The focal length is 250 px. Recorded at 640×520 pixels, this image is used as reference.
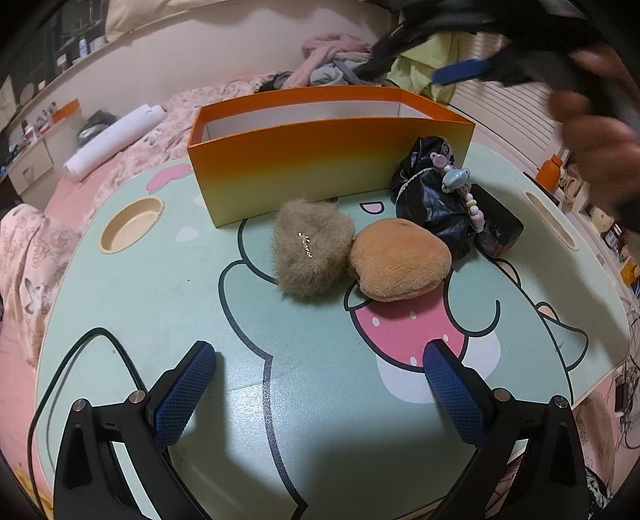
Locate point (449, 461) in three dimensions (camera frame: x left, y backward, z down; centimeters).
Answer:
(-6.0, -7.6, 8.7)

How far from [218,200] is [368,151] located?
0.106 metres

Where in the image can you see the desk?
(160,300)

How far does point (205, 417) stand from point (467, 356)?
0.135 m

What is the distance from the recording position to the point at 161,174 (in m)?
0.236

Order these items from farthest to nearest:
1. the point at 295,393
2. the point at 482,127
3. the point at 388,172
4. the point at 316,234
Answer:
the point at 482,127 > the point at 388,172 > the point at 316,234 > the point at 295,393

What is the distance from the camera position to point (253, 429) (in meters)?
0.090

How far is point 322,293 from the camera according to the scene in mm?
135

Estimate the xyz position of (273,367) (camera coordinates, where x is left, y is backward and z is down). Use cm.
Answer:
(2.2, -10.9, 4.5)

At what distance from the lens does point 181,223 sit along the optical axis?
17.5 cm

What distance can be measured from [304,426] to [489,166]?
0.354 metres

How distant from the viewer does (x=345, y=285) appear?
13.8 cm

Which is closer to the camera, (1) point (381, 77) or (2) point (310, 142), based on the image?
(2) point (310, 142)

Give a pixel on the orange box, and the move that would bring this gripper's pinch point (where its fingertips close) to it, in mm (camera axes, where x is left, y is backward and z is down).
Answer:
[320,160], offset (-1, -17, -107)

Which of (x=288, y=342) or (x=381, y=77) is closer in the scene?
(x=288, y=342)

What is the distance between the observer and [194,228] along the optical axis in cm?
17.0

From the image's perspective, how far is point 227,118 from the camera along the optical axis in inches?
7.77

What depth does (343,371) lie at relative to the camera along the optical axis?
108 mm

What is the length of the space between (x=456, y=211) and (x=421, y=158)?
0.154ft
